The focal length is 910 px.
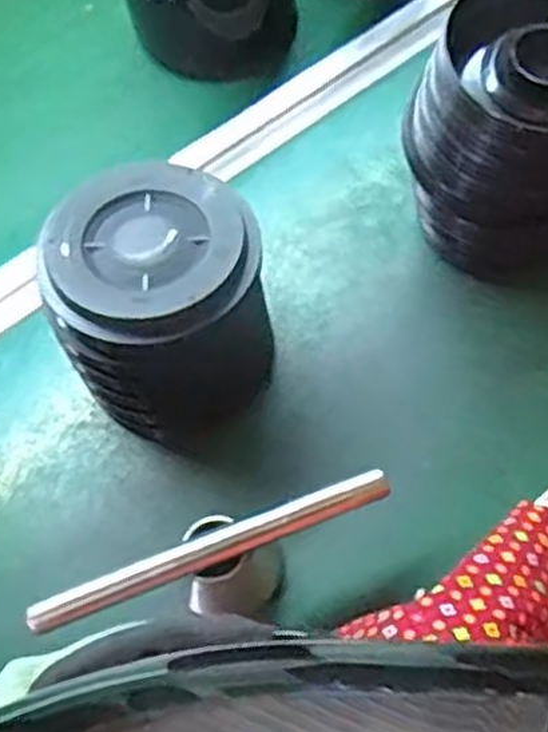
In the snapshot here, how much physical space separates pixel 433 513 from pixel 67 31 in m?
0.503

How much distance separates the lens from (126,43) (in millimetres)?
772

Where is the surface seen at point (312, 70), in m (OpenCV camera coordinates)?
(0.032, -0.232, 0.728)

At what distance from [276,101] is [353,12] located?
0.109 meters

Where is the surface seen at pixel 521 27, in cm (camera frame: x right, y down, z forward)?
(14.6, -19.8, 52.8)

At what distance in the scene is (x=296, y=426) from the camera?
0.595m

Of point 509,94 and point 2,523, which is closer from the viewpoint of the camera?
point 509,94

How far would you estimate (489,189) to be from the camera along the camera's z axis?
0.556m

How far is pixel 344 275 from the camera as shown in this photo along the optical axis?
25.30 inches

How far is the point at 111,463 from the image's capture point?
601 mm

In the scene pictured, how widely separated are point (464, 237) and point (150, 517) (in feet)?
0.917

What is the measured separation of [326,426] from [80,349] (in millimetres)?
159

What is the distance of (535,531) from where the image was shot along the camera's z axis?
49.3 centimetres

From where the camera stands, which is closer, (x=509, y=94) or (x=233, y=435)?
(x=509, y=94)

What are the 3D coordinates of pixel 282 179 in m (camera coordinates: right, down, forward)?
(0.008, -0.136, 0.682)

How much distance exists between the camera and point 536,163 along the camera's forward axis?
0.521m

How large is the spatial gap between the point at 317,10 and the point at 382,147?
146 millimetres

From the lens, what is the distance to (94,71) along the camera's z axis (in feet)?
2.507

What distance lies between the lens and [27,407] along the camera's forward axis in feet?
2.050

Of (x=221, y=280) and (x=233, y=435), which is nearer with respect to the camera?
(x=221, y=280)

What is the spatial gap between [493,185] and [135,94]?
0.332 m
